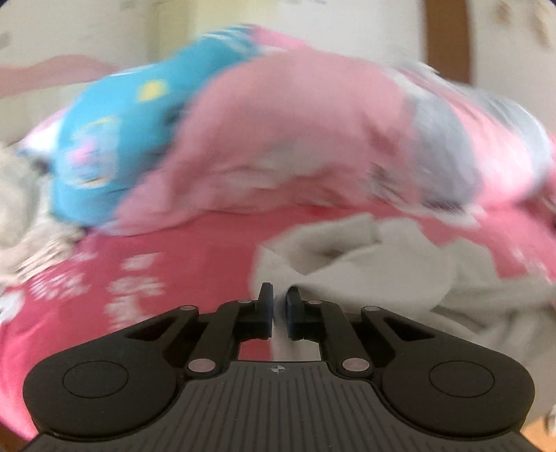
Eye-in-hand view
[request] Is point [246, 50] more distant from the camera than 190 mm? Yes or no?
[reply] Yes.
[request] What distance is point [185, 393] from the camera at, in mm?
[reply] 50
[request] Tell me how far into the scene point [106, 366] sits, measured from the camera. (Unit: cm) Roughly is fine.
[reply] 5
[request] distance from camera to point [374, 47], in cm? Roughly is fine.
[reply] 196
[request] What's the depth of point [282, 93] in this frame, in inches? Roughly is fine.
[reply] 14
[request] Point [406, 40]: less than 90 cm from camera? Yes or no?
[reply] No.
